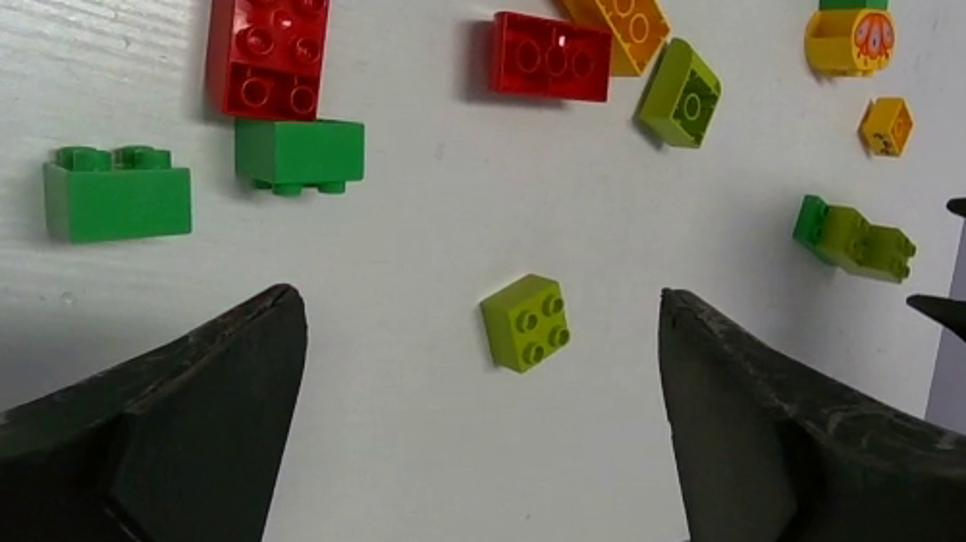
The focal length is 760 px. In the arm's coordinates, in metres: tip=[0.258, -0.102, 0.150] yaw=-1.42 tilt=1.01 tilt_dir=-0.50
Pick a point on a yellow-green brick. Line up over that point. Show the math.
Yellow-green brick: at (523, 317)
Going straight down, the gripper lands at: (201, 228)
Offset right in the image ≈ 0.126 m
Offset up in the image ≈ -0.049 m
Image right, in the arm's axes = (cos(yaw), sin(yaw)) = (cos(-1.42), sin(-1.42)) = (0.150, -0.989)
Image up, in the arm's axes = (-sin(yaw), cos(yaw)) = (0.989, 0.150)
Move = offset right · image right + offset up · image up = 0.126 · (0.150, -0.989) + (-0.049) · (0.989, 0.150) = (-0.030, -0.132) m
New position = tip + move = (0.258, -0.102) + (-0.030, -0.132) = (0.228, -0.234) m
Length of the move = √((-0.030)² + (-0.132)²) = 0.135 m
Already lined up (within 0.02 m)? 0.135 ≥ 0.02, so no
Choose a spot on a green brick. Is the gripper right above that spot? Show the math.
Green brick: at (286, 159)
Going straight down, the gripper lands at: (201, 228)
Offset right in the image ≈ 0.015 m
Offset up in the image ≈ 0.023 m
Image right, in the arm's axes = (cos(yaw), sin(yaw)) = (cos(-1.42), sin(-1.42)) = (0.150, -0.989)
Image up, in the arm's axes = (-sin(yaw), cos(yaw)) = (0.989, 0.150)
Move = offset right · image right + offset up · image up = 0.015 · (0.150, -0.989) + 0.023 · (0.989, 0.150) = (0.025, -0.011) m
New position = tip + move = (0.258, -0.102) + (0.025, -0.011) = (0.283, -0.113) m
Length of the move = √(0.025² + (-0.011)²) = 0.027 m
Lined up (within 0.02 m)? 0.027 ≥ 0.02, so no
